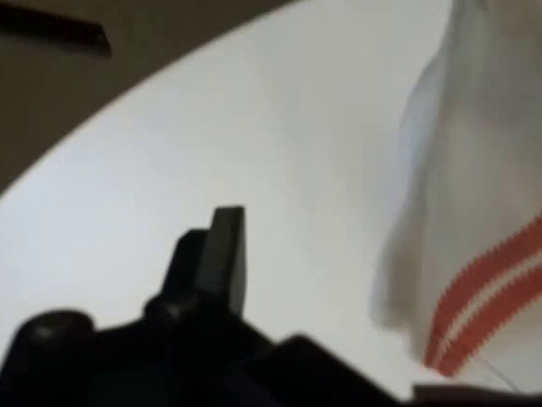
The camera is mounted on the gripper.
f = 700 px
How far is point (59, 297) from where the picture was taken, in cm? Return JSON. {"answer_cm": 31.9}
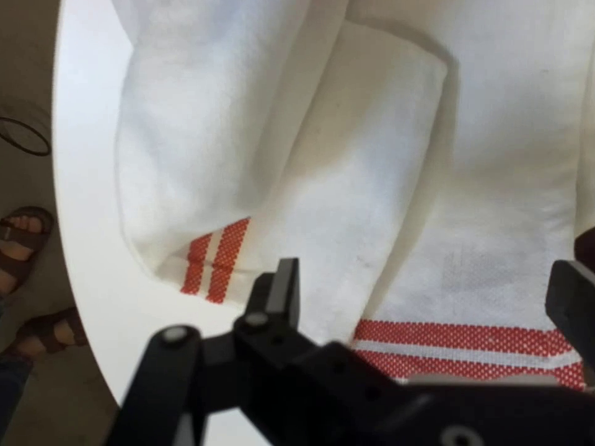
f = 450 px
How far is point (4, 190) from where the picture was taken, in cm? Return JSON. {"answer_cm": 120.2}
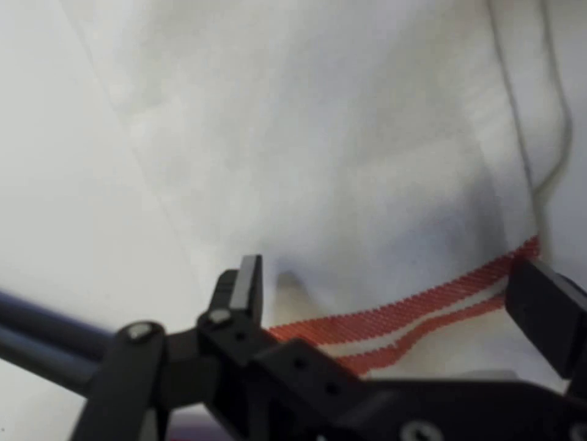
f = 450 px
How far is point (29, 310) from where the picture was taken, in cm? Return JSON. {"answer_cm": 21.6}
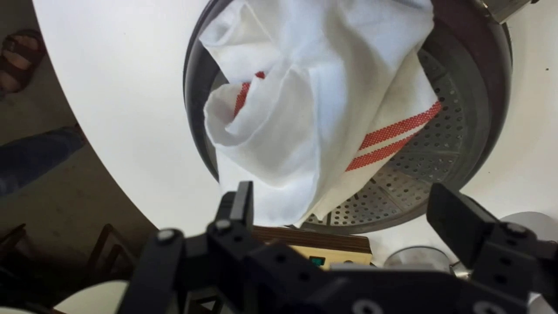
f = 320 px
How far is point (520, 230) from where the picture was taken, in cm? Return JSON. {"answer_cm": 11.5}
